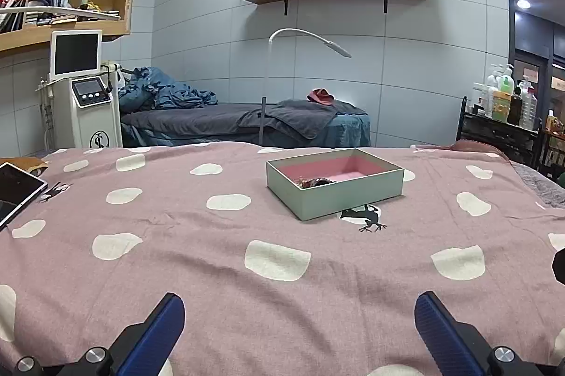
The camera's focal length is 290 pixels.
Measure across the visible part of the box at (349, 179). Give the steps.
True size: about 22.3 cm
Endpoints: (274, 192), (404, 171)
Size in the image = sqrt((404 - 274)^2 + (192 - 171)^2) = 132 px
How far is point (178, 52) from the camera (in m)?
2.211
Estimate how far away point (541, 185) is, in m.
0.545
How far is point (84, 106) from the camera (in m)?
1.080
